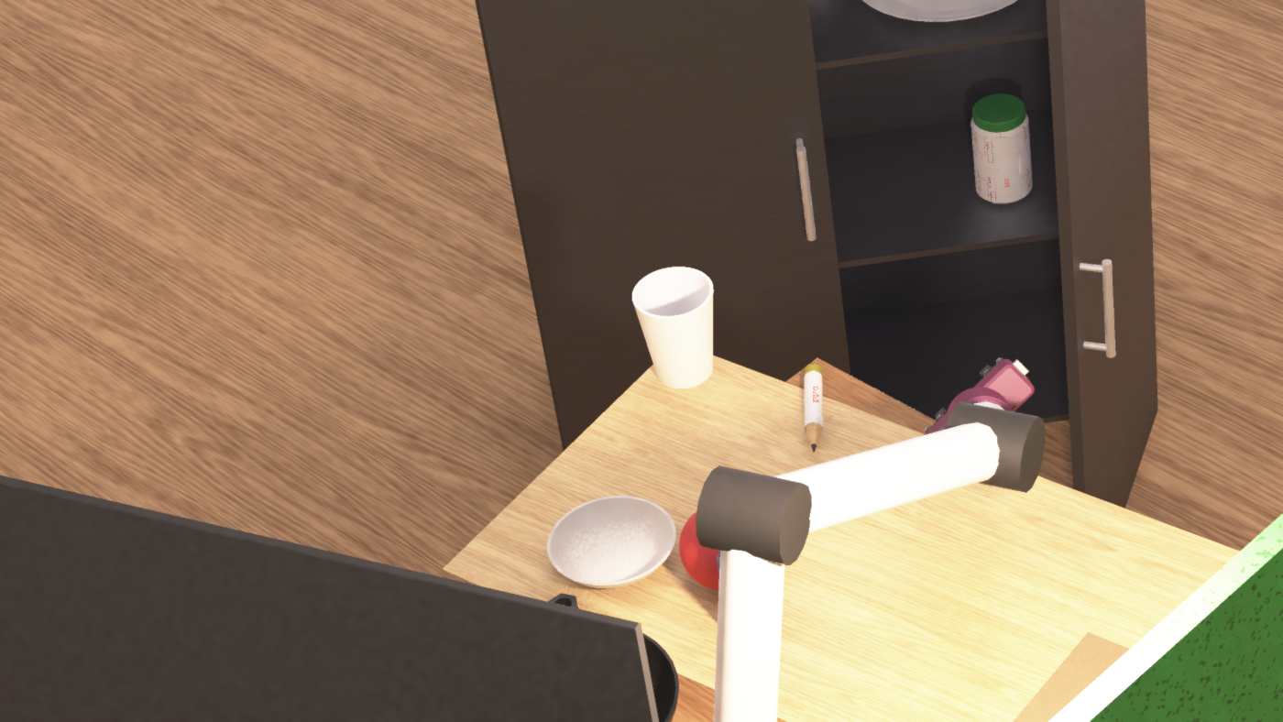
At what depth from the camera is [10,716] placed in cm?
240.4

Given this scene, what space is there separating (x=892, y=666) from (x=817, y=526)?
1.039 ft

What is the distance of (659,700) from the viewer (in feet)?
8.72

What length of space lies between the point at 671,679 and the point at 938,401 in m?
1.45

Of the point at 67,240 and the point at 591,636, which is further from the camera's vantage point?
the point at 67,240

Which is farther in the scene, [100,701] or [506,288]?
[506,288]

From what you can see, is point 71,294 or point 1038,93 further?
point 71,294

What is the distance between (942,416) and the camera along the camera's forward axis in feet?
9.13

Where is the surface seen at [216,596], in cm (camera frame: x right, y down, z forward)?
(-30.0, 16.7, 218.3)

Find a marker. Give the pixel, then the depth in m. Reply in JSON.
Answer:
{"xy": [813, 403], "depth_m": 2.938}

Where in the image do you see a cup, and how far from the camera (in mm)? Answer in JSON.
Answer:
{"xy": [677, 323], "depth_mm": 2942}

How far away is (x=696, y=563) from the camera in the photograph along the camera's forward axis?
274.6cm

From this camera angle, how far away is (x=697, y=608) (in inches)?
109.05

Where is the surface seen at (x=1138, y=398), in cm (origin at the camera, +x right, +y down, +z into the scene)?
(61.7, 4.6, 383.3)

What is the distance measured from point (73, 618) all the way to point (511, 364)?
1.96 meters

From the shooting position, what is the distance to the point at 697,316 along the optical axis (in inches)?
115.97

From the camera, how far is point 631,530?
9.356ft

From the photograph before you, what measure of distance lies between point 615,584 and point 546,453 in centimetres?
130.2

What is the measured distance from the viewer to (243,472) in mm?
4115
